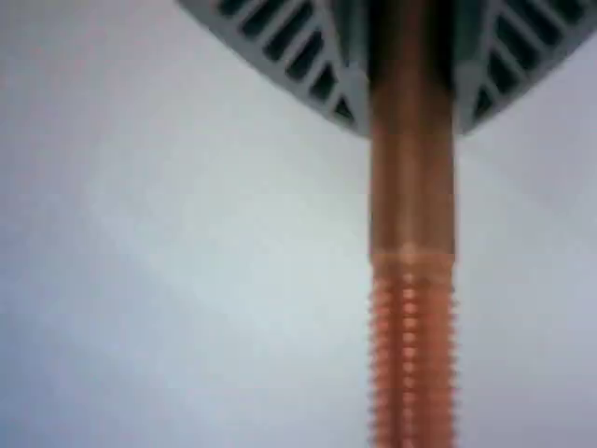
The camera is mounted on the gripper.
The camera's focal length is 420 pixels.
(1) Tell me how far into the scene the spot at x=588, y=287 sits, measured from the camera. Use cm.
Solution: 14.8
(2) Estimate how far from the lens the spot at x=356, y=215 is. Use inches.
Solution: 6.7
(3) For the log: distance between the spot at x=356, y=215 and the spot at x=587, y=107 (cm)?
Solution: 8.4
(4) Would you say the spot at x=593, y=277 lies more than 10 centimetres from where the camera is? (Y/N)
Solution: Y
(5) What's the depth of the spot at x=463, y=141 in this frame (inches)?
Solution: 5.9
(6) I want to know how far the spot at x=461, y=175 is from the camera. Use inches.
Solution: 6.0
